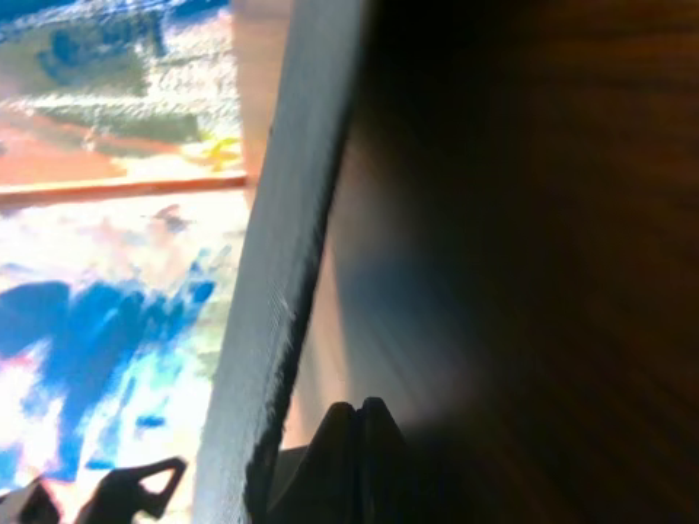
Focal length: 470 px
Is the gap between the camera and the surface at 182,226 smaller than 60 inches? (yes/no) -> yes
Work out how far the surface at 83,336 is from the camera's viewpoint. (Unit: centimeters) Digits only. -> 95.7
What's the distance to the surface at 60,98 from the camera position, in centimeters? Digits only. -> 78.2
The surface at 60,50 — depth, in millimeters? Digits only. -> 755
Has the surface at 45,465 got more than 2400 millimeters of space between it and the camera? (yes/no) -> no
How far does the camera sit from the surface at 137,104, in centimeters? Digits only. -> 81.5
